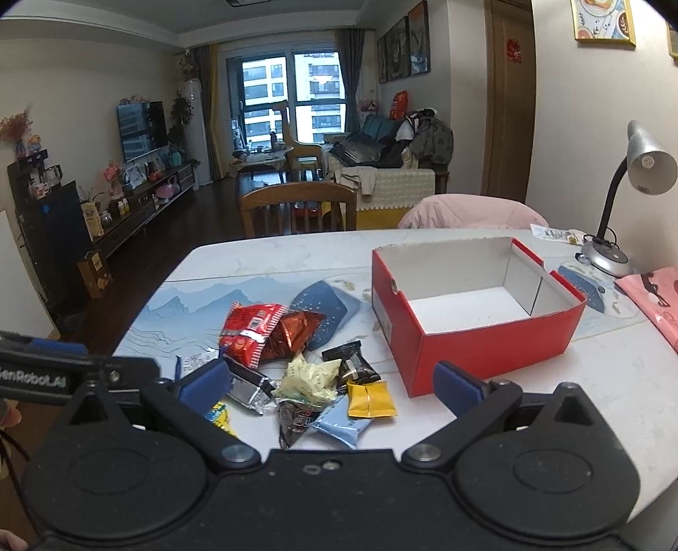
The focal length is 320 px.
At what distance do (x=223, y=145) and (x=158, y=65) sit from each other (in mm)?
1751

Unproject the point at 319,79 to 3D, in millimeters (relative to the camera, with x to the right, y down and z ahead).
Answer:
(-200, -3284, 4139)

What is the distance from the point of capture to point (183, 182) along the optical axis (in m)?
3.801

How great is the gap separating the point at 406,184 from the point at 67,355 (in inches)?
86.29

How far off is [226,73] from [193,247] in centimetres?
336.3

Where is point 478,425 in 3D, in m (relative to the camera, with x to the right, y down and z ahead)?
(0.035, 0.033, 0.065)

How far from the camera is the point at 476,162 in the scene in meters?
2.096

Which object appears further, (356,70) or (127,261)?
(356,70)

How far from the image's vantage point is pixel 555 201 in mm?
1023

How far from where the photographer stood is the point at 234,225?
2933mm

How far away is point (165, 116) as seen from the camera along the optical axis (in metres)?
3.530

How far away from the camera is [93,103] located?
2053 mm

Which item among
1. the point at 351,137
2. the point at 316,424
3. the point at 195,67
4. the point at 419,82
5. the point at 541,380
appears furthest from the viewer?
the point at 195,67

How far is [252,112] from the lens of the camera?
171.58 inches

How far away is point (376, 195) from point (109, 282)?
2.149 m

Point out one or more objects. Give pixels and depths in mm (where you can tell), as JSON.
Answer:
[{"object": "pink-covered chair", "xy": [470, 211], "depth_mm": 928}, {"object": "open red box", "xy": [487, 343], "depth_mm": 337}, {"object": "silver desk lamp", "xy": [610, 250]}, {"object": "pale yellow wrapper", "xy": [309, 379], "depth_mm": 358}, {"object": "wooden chair", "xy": [296, 211]}, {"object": "light blue packet", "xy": [339, 424], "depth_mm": 324}]

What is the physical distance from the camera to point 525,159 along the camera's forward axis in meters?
2.103

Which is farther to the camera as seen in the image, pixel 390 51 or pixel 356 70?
pixel 356 70
